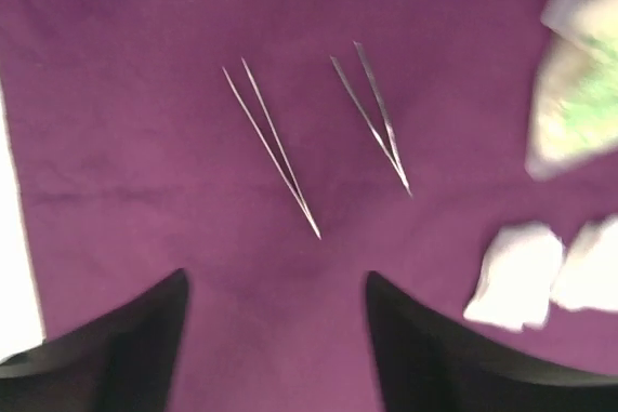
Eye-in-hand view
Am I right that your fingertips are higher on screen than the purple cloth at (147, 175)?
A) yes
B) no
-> B)
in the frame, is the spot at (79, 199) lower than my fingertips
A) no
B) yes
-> A)
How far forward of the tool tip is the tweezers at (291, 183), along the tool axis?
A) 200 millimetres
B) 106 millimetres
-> B)
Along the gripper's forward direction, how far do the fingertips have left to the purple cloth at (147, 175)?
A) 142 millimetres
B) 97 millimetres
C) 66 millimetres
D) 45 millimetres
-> B)
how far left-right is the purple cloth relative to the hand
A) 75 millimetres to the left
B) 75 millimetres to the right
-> A)
